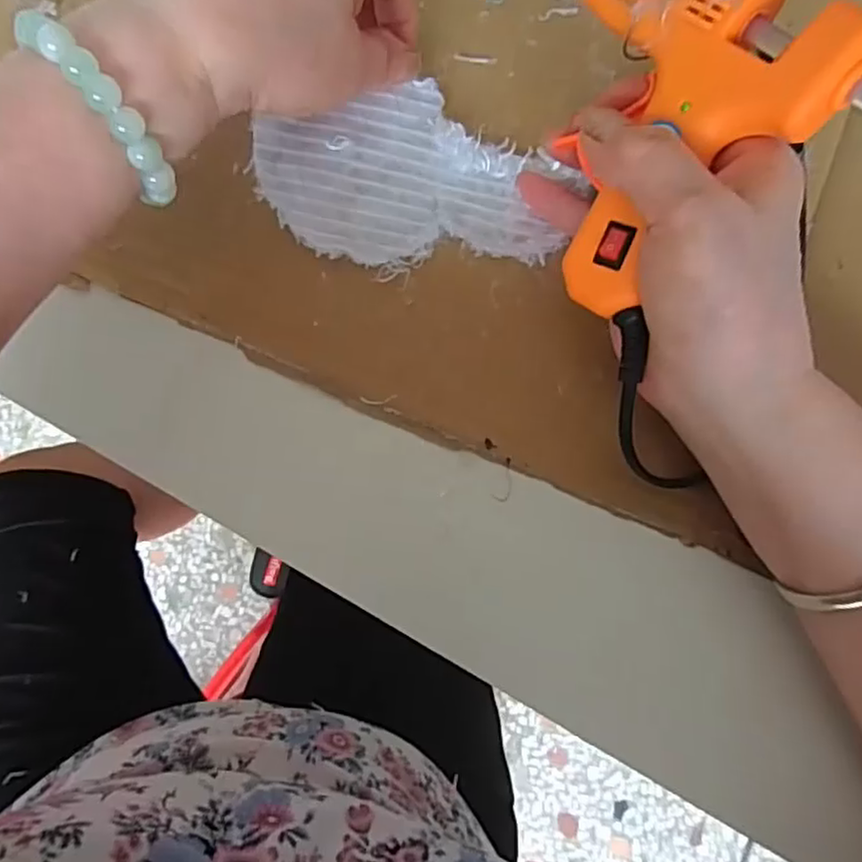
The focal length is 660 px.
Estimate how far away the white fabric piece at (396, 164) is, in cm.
28.2
